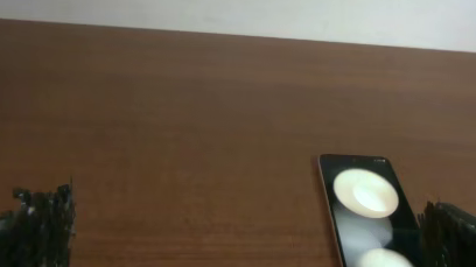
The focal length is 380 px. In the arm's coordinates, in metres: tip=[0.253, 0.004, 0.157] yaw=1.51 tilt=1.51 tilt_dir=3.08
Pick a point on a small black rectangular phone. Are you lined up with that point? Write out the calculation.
Small black rectangular phone: at (400, 238)
Spot straight below the gripper: below the picture
Error right in the picture ≈ 0.127 m
Error up in the picture ≈ 0.134 m
Picture right, in the arm's axes = (cos(yaw), sin(yaw)) = (cos(1.51), sin(1.51)) = (0.061, 0.998)
Picture up, in the arm's axes = (-sin(yaw), cos(yaw)) = (-0.998, 0.061)
Move = error right * picture right + error up * picture up = 0.127 * (0.061, 0.998) + 0.134 * (-0.998, 0.061) = (-0.126, 0.135) m
Target = tip + move = (0.253, 0.004) + (-0.126, 0.135) = (0.127, 0.139) m
Distance to move = sqrt((-0.126)^2 + 0.135^2) = 0.185 m
Lined up (within 0.02 m)? 0.185 >= 0.02, so no
